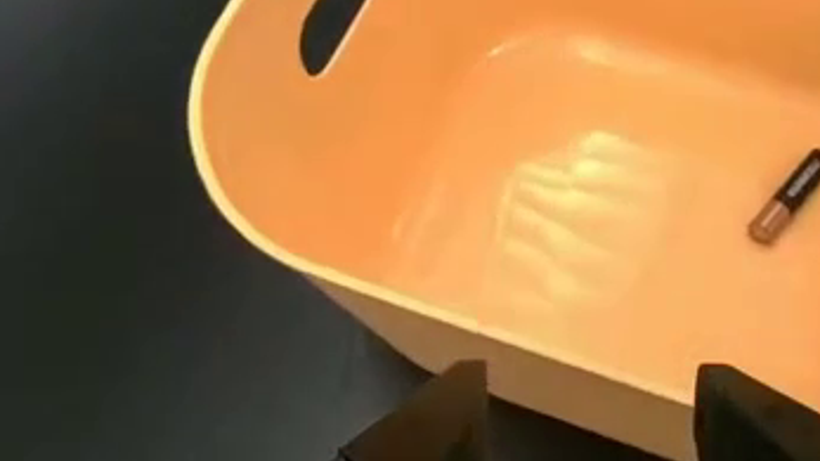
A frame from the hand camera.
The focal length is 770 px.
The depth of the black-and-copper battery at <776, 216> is 0.270 metres.
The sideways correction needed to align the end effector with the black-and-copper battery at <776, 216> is 0.079 metres to the right.
